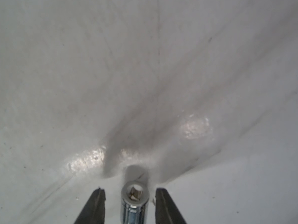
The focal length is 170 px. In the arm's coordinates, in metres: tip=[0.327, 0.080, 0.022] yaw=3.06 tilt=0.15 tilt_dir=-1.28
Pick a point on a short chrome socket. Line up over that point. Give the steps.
Short chrome socket: pixel (133, 208)
Spot straight below the gripper: (131, 198)
Gap right in the picture ≈ 0.001 m
Gap up in the picture ≈ -0.002 m
Picture right, in the arm's axes = (cos(yaw), sin(yaw)) = (cos(3.06), sin(3.06)) = (-0.997, 0.082)
Picture up, in the arm's axes = (-sin(yaw), cos(yaw)) = (-0.082, -0.997)
Move = gap right × picture right + gap up × picture up = 0.001 × (-0.997, 0.082) + (-0.002) × (-0.082, -0.997) = (-0.001, 0.002) m
Goal = tip + move = (0.327, 0.080) + (-0.001, 0.002) = (0.326, 0.082) m
Length of the move = √((-0.001)² + 0.002²) = 0.002 m
Lined up before moving (within 0.02 m)? 0.002 < 0.02, so yes
